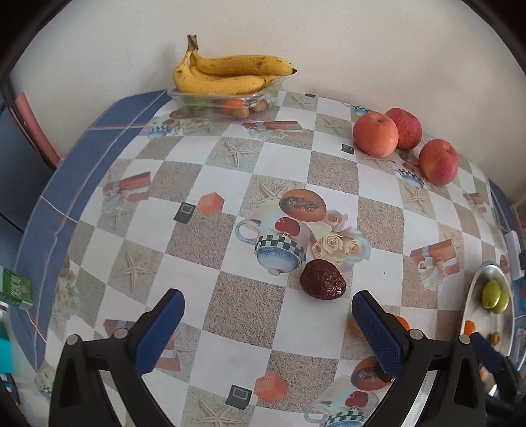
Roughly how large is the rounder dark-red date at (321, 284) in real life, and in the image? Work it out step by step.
True size ≈ 3.4 cm
Edge pixels: (314, 298), (333, 263)
Size in pixels = √((333 − 314)² + (298 − 263)²) = 40 px
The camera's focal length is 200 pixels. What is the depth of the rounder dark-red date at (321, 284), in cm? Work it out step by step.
Distance = focal length × true size ÷ size in pixels = 200 × 3.4 ÷ 40 = 17.0 cm
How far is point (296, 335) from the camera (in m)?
0.165
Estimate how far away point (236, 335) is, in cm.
16.3
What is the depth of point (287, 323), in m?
0.170
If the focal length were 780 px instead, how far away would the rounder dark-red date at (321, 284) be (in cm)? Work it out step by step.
Distance = focal length × true size ÷ size in pixels = 780 × 3.4 ÷ 40 = 66.3 cm
